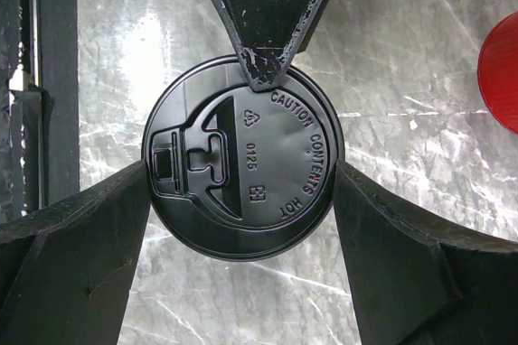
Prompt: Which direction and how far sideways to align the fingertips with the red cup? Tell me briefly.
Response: Roughly 186 mm right.

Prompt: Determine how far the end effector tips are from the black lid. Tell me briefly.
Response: My estimate: 7 mm.

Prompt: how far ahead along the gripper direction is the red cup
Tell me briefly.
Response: The red cup: 116 mm.

